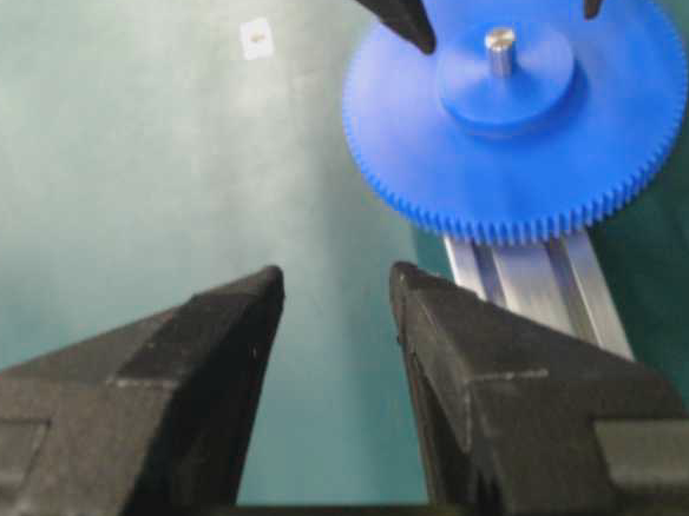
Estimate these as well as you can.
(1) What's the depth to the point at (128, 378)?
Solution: 8.9 cm.
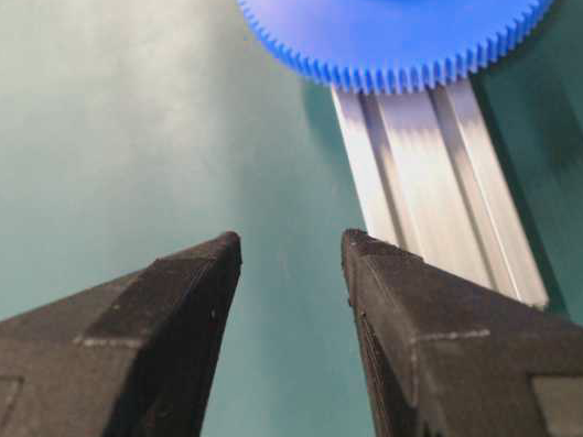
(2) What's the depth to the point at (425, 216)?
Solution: 30.0 cm.
